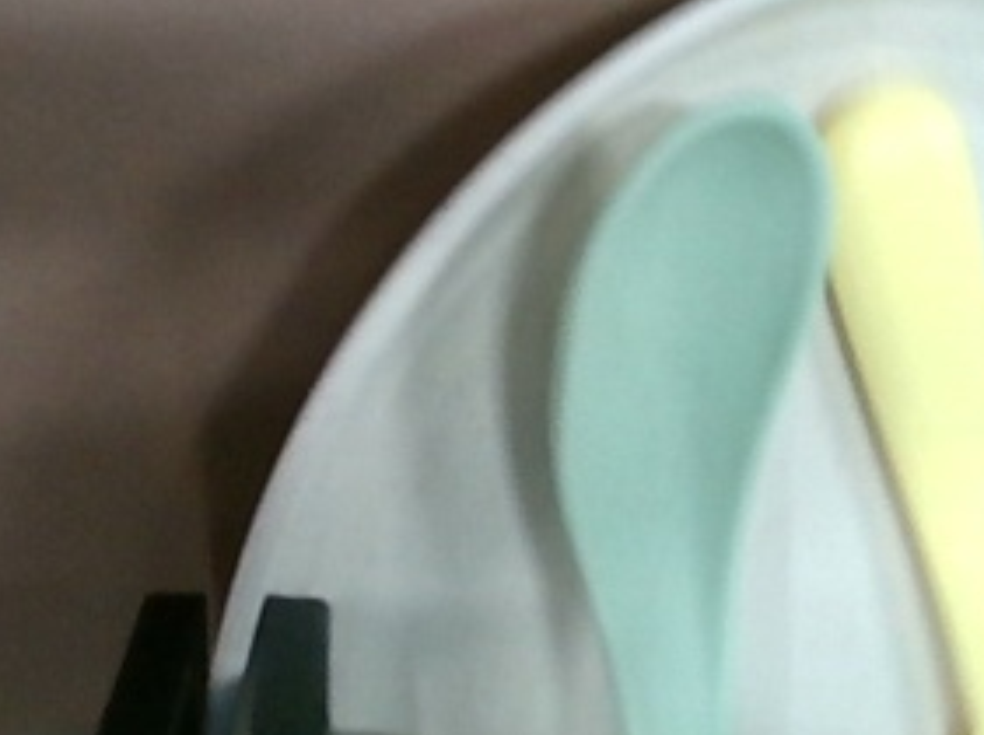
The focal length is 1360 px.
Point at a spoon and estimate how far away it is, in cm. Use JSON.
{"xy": [695, 302], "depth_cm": 17.0}
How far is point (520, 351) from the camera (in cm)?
17.2
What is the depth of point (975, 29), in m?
0.18
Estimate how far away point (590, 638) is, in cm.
18.6
